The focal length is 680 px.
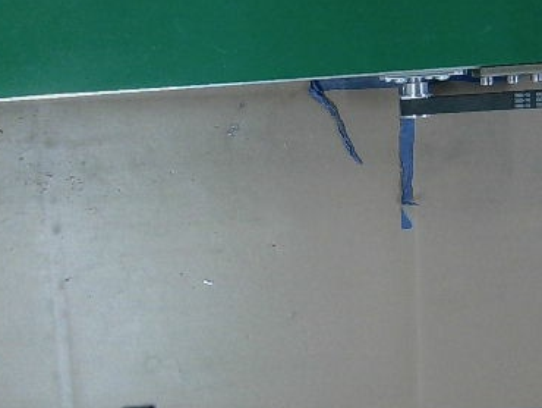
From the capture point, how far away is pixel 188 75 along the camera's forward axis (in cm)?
38.9

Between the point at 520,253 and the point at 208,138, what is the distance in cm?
22.7

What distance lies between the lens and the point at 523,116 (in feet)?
1.458

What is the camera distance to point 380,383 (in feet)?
1.586

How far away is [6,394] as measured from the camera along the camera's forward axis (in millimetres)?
509

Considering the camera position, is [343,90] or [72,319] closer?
[343,90]

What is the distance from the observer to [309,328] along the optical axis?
481 mm

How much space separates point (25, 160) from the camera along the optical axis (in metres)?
0.480

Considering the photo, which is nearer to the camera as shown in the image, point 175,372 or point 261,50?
point 261,50

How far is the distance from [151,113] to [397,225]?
0.604 feet

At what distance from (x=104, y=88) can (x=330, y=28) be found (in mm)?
133

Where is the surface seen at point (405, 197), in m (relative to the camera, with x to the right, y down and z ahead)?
(0.091, -0.004, 0.461)

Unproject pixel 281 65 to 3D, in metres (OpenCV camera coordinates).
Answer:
(0.006, -0.078, 0.382)

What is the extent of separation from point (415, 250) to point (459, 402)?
0.114 meters

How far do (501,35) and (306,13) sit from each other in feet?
0.359

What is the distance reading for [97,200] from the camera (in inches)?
18.89

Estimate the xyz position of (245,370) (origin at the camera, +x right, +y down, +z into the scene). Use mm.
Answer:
(-18, 118, 491)

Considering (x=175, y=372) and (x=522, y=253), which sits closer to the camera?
(x=522, y=253)

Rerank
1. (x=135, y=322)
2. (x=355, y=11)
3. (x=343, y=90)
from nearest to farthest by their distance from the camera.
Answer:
(x=355, y=11)
(x=343, y=90)
(x=135, y=322)

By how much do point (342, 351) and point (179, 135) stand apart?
18.8 cm

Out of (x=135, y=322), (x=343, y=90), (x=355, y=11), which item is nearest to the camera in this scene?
(x=355, y=11)

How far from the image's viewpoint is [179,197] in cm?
47.4

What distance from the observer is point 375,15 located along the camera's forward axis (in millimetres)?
374
